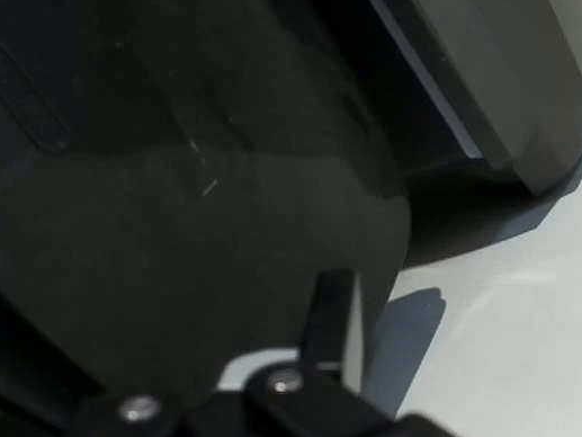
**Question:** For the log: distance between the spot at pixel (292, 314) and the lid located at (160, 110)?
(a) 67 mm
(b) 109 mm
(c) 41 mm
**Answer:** b

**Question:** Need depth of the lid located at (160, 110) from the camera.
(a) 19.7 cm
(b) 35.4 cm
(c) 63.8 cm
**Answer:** b

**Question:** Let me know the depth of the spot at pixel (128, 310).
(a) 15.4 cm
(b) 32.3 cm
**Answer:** b

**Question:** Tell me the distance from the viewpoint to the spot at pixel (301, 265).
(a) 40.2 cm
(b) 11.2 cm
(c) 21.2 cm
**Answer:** a

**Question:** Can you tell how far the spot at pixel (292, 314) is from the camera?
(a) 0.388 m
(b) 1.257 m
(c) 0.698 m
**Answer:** a

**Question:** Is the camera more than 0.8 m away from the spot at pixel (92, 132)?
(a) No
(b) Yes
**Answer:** a

